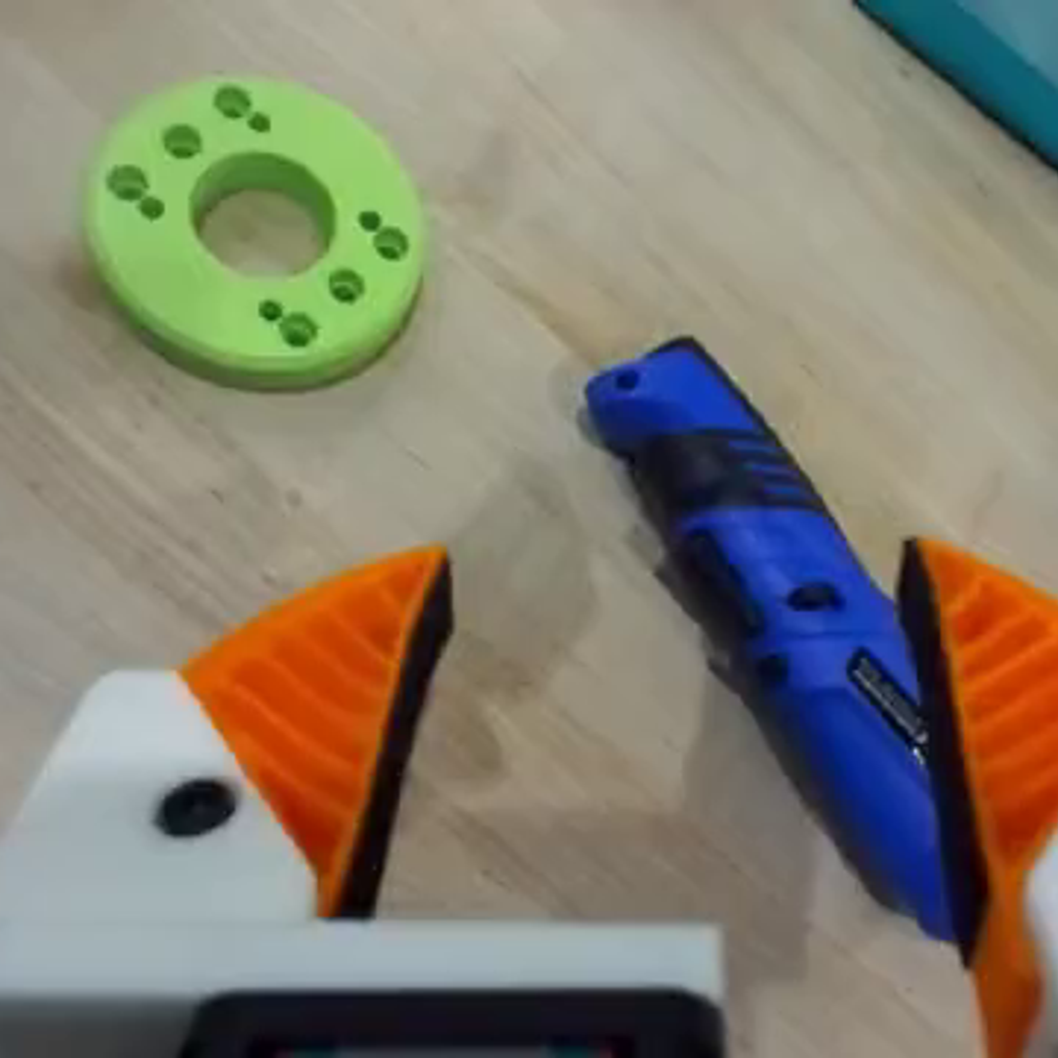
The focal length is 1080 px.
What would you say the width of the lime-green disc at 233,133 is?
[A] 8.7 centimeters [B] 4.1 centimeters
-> A
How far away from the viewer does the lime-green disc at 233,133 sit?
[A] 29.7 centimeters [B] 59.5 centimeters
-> A
